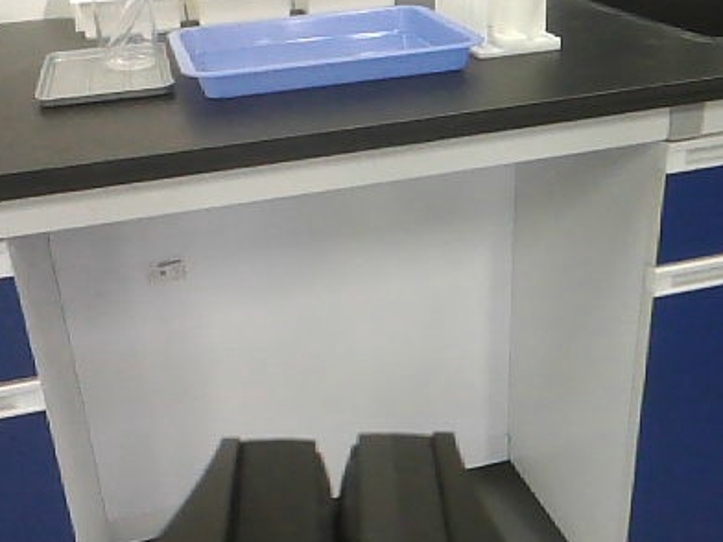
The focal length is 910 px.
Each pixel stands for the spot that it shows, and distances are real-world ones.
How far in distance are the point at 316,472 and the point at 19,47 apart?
1.249 metres

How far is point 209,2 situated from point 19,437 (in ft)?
2.186

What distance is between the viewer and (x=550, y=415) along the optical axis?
4.424 feet

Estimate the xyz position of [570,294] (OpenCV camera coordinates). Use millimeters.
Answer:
(278, 31, 1216)

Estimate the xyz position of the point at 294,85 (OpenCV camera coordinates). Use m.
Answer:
(-0.071, -0.194, 0.943)

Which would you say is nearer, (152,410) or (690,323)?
(690,323)

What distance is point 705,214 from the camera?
100.1 centimetres

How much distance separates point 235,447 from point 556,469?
132.1cm

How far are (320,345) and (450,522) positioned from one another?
1253mm

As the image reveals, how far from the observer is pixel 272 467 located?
0.360ft

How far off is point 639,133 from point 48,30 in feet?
2.803

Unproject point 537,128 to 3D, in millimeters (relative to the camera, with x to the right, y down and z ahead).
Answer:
(170, -138, 882)

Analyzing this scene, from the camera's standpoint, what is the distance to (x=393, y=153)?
853mm

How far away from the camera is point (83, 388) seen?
1.269 meters

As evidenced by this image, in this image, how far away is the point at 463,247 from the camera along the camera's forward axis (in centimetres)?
135.6

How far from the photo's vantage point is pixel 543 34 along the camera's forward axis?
106.2 cm

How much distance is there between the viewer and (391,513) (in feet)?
0.321

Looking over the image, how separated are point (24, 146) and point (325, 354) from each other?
64.2 cm

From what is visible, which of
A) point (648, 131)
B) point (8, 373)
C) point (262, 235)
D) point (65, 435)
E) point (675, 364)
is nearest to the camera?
point (8, 373)

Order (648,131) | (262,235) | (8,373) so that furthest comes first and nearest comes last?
(262,235)
(648,131)
(8,373)

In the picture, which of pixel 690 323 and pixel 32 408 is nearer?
pixel 32 408

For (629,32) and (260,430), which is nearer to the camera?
(629,32)

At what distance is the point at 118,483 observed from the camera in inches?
53.14
